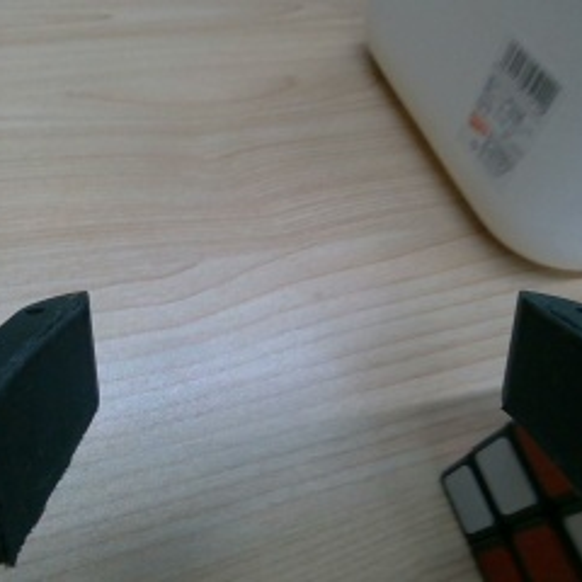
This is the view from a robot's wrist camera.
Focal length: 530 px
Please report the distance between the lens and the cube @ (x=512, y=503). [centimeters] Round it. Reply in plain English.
Looking through the camera, the cube @ (x=512, y=503) is about 11 centimeters away.
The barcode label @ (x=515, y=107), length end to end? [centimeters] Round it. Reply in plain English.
Measured end to end, the barcode label @ (x=515, y=107) is approximately 4 centimeters.
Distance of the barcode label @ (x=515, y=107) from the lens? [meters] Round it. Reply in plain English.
The range from the camera to the barcode label @ (x=515, y=107) is 0.16 meters.
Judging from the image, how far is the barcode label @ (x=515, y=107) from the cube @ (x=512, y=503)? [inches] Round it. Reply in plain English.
The 3D distance between the barcode label @ (x=515, y=107) and the cube @ (x=512, y=503) comes to 4 inches.
